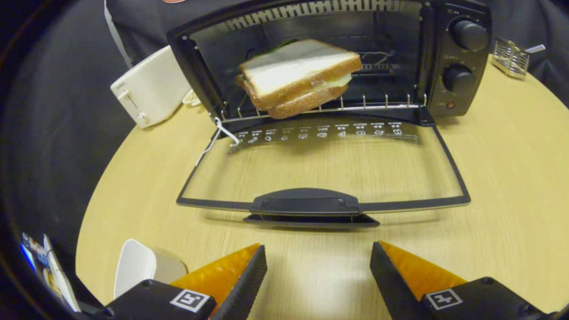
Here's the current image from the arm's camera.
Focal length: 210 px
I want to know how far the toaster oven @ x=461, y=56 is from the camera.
12.8 centimeters
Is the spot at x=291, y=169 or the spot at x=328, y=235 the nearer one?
the spot at x=328, y=235
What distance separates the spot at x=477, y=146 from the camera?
17.3 centimeters
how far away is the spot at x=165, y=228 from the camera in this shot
20.9 centimeters
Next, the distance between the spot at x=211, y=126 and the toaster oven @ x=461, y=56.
36.8 centimeters
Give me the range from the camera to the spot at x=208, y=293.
7.9 centimeters
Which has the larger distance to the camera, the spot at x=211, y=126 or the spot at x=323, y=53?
the spot at x=211, y=126
